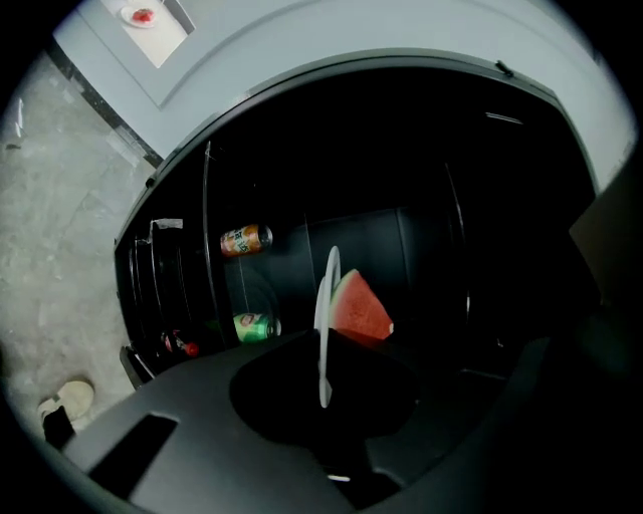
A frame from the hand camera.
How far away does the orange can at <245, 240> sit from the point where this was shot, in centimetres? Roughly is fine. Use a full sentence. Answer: Measured from the camera, the orange can at <245, 240> is 30 cm away.
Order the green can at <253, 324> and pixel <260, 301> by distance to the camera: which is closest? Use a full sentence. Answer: Between the green can at <253, 324> and pixel <260, 301>, the one closer to the camera is the green can at <253, 324>.
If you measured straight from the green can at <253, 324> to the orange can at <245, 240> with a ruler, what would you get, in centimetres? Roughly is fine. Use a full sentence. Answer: Taking depth into account, the green can at <253, 324> and the orange can at <245, 240> are 18 cm apart.
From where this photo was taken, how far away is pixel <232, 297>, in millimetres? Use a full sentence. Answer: Measured from the camera, pixel <232, 297> is 387 mm away.
